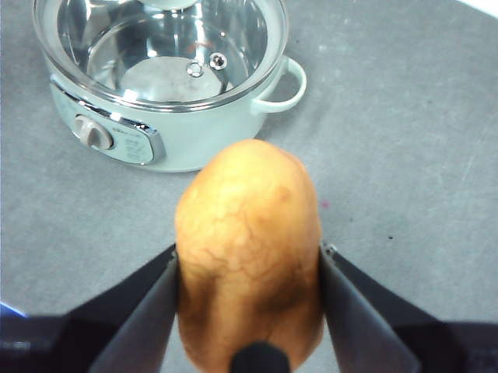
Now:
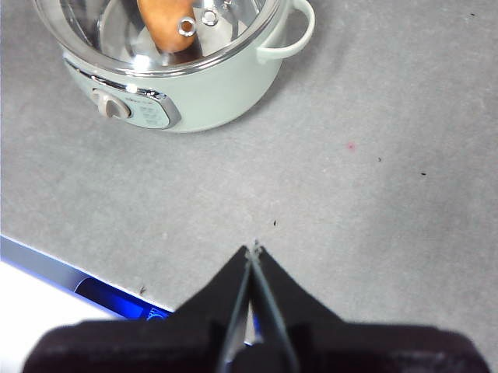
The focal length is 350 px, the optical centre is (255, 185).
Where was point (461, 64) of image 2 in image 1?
[421, 142]
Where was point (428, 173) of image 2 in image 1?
[395, 237]
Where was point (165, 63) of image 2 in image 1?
[152, 99]
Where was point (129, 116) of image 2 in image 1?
[110, 148]
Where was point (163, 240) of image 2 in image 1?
hidden
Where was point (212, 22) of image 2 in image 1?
[197, 74]
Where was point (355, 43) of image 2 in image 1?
[331, 111]
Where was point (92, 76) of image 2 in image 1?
[81, 101]
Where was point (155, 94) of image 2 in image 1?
[145, 127]
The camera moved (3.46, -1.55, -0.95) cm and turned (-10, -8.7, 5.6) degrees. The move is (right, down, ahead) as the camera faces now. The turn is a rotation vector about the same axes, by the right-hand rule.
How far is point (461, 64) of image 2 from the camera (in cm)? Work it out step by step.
In image 1: (421, 142)
Lens distortion: small
With the camera's turn undone = (421, 142) rotated by (10, 8.7, -5.6) degrees = (492, 49)
Parallax in x = 492 - 461 = 31 px
Pixels from centre = 492 - 255 = 237 px
Depth = (focal length × move right - pixels from centre × move ahead) / parallax = (350 × 3.46 - 237 × (-0.95)) / 31 = (1211 - (-225.15)) / 31 = 1436.15 / 31 = 46.3 cm
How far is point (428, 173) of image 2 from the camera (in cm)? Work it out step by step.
In image 1: (395, 237)
Lens distortion: small
With the camera's turn undone = (395, 237) rotated by (10, 8.7, -5.6) degrees = (462, 160)
Parallax in x = 462 - 428 = 34 px
Pixels from centre = 462 - 255 = 207 px
Depth = (focal length × move right - pixels from centre × move ahead) / parallax = (350 × 3.46 - 207 × (-0.95)) / 34 = (1211 - (-196.65)) / 34 = 1407.65 / 34 = 41.4 cm
